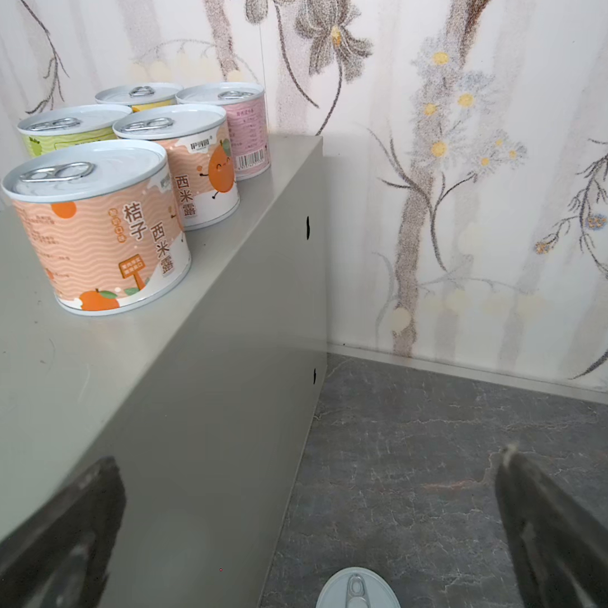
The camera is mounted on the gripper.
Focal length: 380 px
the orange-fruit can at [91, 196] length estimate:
3.8 inches
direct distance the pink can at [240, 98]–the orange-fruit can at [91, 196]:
7.2 inches
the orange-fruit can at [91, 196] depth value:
6.5 inches
